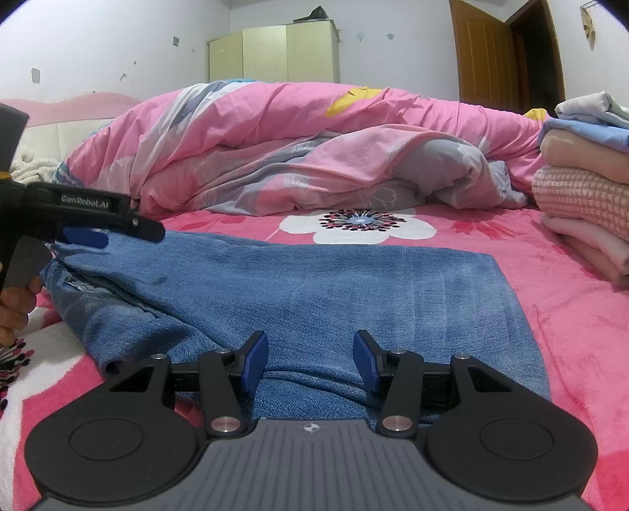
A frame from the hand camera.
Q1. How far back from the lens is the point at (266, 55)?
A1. about 184.8 centimetres

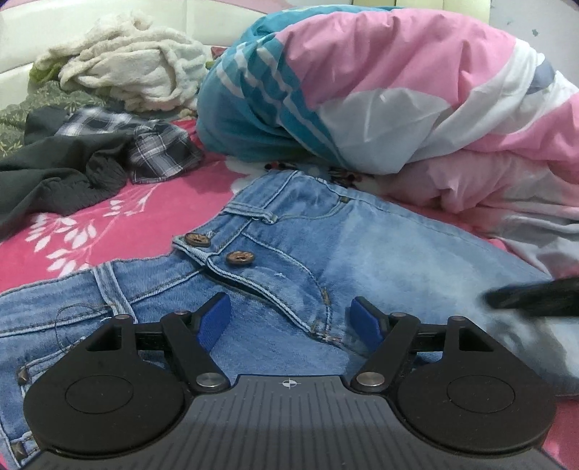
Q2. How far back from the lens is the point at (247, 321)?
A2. about 13.8 centimetres

